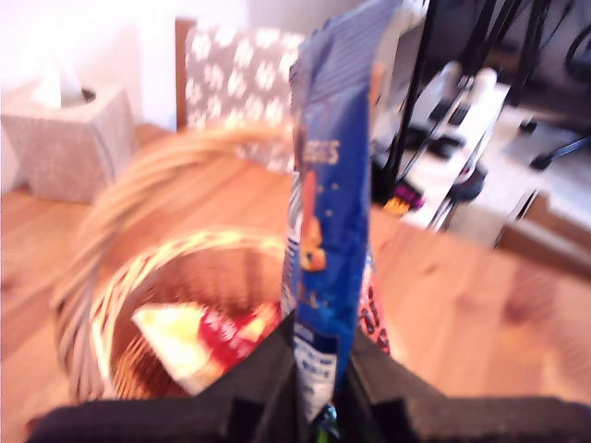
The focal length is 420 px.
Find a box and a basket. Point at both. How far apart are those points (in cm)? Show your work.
Box: pixel (72, 149), depth ≈ 48.7 cm
Basket: pixel (201, 272), depth ≈ 32.2 cm
Difference in the image plane ≈ 22.6 cm
Depth difference = 48.7 - 32.2 = 16.5 cm
Total distance = √(difference in the image plane² + depth difference²) = √(22.6² + 16.5²) = 28.0 cm
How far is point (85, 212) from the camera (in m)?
0.467
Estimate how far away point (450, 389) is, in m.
0.328
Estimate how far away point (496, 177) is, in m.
1.708
